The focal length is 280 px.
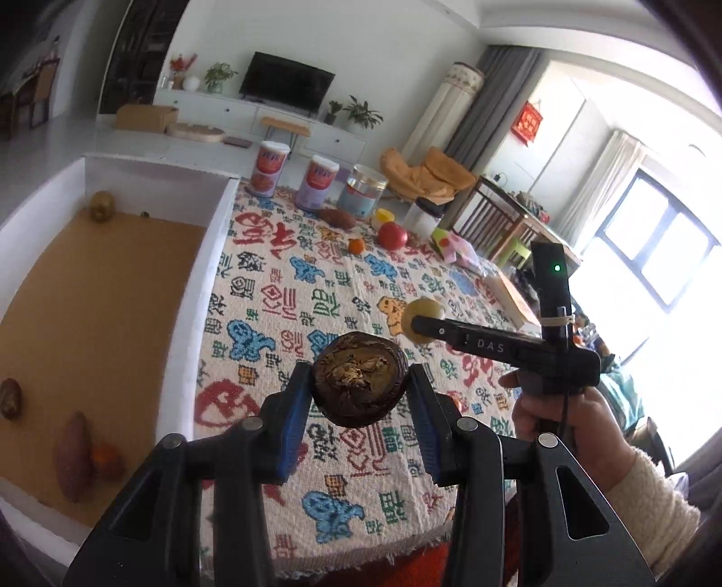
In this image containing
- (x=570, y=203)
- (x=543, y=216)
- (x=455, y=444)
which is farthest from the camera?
(x=570, y=203)

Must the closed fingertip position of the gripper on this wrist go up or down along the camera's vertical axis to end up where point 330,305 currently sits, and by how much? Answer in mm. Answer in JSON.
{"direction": "up", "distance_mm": 26}

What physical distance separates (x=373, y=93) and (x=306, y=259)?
2793 mm

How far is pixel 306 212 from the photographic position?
0.59 m

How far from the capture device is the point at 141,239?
31.7cm

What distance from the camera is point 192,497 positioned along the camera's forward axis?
48mm

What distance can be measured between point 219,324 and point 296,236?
25.7 cm

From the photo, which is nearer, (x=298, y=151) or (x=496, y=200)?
(x=496, y=200)

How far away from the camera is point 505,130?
2.00m

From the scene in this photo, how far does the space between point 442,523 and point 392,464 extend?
0.326 feet

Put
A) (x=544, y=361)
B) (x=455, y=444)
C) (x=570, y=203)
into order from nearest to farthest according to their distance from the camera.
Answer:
(x=455, y=444) < (x=544, y=361) < (x=570, y=203)

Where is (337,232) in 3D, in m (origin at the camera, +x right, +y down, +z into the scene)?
(-0.043, -0.144, 0.589)

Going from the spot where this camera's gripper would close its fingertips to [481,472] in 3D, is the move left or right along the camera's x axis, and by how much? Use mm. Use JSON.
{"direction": "right", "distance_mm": 30}

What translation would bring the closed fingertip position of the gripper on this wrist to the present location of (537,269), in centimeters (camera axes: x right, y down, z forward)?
(15.2, -5.9, 6.8)

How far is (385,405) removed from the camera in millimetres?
97

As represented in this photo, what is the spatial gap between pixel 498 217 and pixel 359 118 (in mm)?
1688

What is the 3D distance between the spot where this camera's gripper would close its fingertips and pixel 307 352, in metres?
0.22

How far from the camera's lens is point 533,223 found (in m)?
1.87

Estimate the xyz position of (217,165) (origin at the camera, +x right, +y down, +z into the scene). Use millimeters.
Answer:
(-1037, -987, 1713)

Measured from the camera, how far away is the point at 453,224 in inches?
101.07

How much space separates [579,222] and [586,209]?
0.20 metres

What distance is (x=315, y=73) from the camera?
2.06m

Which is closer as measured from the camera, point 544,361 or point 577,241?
point 544,361

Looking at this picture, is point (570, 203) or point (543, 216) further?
point (570, 203)

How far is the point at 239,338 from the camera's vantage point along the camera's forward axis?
1.000 feet

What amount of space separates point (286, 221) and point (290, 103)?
253.6cm

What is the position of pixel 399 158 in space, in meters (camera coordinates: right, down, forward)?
(0.362, -1.209, 2.171)
